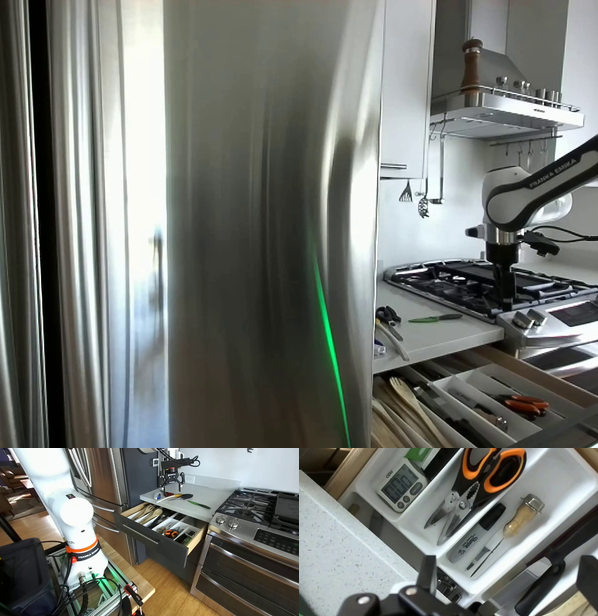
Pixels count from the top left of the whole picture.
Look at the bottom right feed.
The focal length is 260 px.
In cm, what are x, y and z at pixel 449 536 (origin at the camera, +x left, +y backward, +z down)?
(-0.2, -46.5, 0.9)

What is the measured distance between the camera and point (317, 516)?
1.099 feet

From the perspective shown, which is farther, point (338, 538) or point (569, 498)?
point (569, 498)

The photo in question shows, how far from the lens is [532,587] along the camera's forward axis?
452mm

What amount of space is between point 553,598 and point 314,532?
1.245 feet

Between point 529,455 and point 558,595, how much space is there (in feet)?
0.78

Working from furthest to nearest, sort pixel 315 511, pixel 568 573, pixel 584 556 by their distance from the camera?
pixel 568 573 > pixel 315 511 > pixel 584 556

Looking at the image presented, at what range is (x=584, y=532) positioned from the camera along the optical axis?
0.42 m

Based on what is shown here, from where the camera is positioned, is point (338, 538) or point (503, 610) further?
point (503, 610)

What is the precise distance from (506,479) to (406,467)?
0.546 feet

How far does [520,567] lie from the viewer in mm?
448

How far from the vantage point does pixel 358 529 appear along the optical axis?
1.144ft

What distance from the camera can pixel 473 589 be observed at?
1.509 feet

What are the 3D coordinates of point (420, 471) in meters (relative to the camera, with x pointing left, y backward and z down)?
(0.047, -0.443, -0.102)

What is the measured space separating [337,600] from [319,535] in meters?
0.09

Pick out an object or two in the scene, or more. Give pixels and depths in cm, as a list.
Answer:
- white utensil tray (509, 565): 43.5 cm
- timer (402, 485): 45.1 cm

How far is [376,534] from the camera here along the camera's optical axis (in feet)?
1.56

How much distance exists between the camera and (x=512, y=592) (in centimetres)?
45.2
